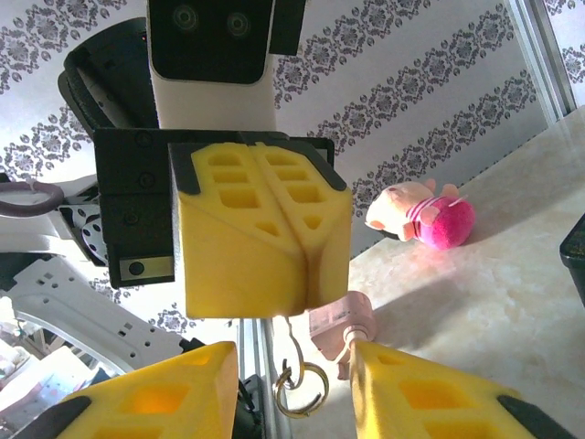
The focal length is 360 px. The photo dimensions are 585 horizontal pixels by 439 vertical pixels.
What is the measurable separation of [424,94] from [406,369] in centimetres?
70.6

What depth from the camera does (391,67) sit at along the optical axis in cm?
66.0

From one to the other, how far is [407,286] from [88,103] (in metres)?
0.462

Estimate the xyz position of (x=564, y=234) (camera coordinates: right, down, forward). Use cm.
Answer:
(33.5, 1.4, 43.8)

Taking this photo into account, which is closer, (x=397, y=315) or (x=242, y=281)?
(x=242, y=281)

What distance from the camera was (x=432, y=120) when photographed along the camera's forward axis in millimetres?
699

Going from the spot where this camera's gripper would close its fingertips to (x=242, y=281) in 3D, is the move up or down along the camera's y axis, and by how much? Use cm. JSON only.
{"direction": "up", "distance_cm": 2.1}

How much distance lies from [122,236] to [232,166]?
0.201ft

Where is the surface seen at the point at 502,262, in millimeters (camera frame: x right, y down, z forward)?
(270, 50, 460)

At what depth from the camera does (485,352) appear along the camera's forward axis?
37.1 centimetres

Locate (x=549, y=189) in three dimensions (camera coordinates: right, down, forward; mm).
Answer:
(377, -49, 522)

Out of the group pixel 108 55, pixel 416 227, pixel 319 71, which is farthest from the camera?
pixel 319 71

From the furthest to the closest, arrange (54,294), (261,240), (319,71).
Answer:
(319,71) → (54,294) → (261,240)

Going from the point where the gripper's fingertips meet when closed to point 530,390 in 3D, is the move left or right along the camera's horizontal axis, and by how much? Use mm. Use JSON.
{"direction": "right", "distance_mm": 211}

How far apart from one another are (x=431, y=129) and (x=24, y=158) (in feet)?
2.420

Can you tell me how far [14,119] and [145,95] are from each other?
54.7 cm

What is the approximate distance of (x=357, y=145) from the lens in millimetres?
692

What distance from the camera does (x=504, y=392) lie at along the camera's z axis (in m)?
0.065

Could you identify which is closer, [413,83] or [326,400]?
[326,400]

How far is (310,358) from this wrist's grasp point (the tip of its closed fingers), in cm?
45.5

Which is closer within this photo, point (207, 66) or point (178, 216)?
point (178, 216)

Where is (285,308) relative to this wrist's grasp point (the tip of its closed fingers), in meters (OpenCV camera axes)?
(-0.002, -0.016, -0.010)

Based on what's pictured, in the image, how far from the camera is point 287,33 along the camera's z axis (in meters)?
0.135

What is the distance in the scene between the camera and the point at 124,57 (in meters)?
0.190

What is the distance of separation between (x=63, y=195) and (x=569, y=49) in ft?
2.698

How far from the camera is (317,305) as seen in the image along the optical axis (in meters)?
0.084

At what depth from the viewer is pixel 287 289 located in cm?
8.2
